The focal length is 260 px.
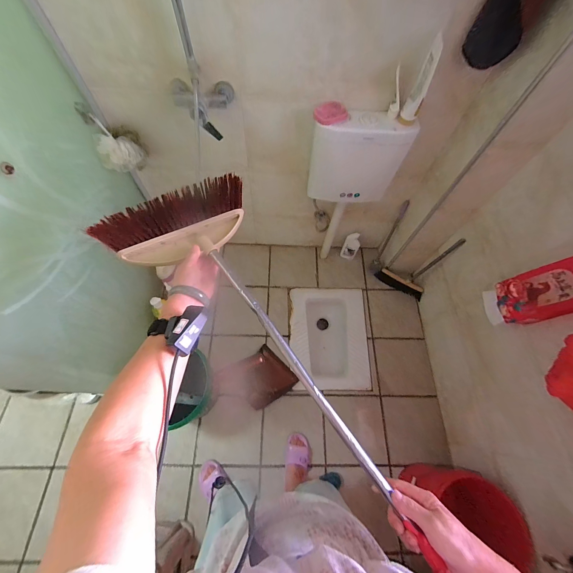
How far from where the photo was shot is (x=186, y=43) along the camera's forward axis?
73.4cm

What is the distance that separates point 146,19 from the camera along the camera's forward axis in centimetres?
72.5

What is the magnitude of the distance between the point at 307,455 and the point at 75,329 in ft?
3.54

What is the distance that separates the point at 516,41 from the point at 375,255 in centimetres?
101.0

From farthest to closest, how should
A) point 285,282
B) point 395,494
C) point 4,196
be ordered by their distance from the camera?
point 285,282 > point 4,196 > point 395,494

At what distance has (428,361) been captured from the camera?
4.659 feet

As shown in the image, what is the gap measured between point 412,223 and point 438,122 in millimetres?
449

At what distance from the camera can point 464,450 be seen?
3.844ft

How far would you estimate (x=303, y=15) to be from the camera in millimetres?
737

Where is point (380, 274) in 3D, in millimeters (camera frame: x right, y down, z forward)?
(588, -72, 1614)

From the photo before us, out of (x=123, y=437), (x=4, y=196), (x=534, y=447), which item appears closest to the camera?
(x=123, y=437)

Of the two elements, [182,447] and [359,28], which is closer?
[359,28]

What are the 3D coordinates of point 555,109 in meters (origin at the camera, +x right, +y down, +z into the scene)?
(0.820, -0.538, 0.783)

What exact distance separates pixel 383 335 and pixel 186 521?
1.29 metres

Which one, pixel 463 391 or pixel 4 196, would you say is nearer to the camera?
pixel 4 196

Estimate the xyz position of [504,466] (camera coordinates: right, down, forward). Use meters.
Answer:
(0.824, 0.681, 0.972)

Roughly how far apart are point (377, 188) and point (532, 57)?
21.46 inches

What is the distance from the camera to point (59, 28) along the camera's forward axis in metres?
0.74

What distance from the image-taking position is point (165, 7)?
0.70 m

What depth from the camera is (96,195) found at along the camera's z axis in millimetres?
957

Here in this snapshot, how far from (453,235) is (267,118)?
99.3 cm

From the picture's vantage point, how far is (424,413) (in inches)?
53.25

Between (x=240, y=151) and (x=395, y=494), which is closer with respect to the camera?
(x=395, y=494)
